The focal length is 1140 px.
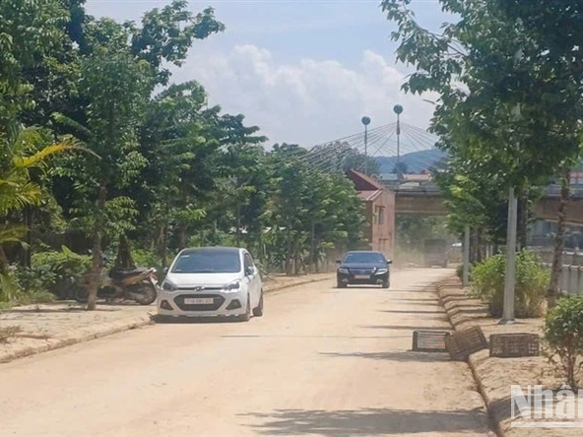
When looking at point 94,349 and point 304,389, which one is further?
point 94,349

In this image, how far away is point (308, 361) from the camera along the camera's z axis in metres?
16.0

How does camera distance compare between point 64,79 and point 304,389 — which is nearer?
point 304,389

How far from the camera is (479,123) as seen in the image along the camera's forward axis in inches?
516

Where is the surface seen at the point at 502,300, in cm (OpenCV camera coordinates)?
(459, 179, 2478)

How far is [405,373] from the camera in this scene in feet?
49.3

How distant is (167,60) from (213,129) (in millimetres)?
4063

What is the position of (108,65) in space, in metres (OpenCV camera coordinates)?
(-3.99, -3.34, 24.85)

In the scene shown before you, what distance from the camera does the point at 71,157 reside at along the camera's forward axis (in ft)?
84.7

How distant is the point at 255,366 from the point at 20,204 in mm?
5670

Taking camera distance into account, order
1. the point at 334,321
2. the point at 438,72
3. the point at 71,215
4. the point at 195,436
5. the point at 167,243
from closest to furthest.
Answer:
the point at 195,436 → the point at 438,72 → the point at 334,321 → the point at 71,215 → the point at 167,243

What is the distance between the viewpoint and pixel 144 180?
3022 centimetres

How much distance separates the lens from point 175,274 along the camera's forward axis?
24.9 metres

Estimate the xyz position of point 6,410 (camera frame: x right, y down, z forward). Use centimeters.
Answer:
(-274, 185, 1094)

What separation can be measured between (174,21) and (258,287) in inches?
408

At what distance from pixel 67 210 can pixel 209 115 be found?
26.3ft

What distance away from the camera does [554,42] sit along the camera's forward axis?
1212cm

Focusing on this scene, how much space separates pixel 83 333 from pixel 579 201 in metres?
39.4

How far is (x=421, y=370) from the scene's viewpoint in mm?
15483

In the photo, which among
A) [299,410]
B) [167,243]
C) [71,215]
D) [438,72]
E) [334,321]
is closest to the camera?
[299,410]

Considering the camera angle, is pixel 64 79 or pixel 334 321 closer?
pixel 334 321

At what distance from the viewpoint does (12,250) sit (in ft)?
106

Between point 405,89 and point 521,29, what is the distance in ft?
7.16
